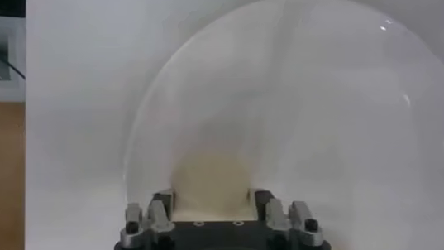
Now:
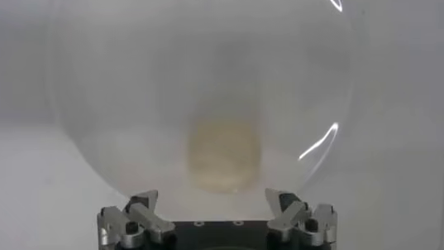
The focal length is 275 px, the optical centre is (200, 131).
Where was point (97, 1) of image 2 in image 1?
[176, 108]
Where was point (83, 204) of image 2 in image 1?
out of view
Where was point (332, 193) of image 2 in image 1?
out of view
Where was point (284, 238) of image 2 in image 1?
on the gripper
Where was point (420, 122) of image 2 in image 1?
out of view
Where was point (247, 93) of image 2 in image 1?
[338, 202]
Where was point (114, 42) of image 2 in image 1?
[192, 150]
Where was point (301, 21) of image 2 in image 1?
[405, 120]
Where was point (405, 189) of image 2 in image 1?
out of view
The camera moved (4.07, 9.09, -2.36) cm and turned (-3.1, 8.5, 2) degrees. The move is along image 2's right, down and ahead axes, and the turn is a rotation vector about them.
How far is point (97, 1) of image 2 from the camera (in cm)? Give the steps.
Same point in image 1: (176, 108)
Lens distortion: small
Without the rotation = (176, 108) rotated by (3.1, -8.5, -2) degrees = (133, 94)
Shift in y = 94 - 1 = 93 px
Pixels from centre = 94 - 131 = -37 px
Depth = (focal length * move down - pixels from centre * move ahead) / shift = (275 * 9.09 - (-37) * (-2.36)) / 93 = (2499.75 - 87.32) / 93 = 2412.43 / 93 = 25.9 cm
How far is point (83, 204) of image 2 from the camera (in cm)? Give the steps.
Same point in image 1: out of view, so can't triangulate
Depth by eye: about 27.9 cm
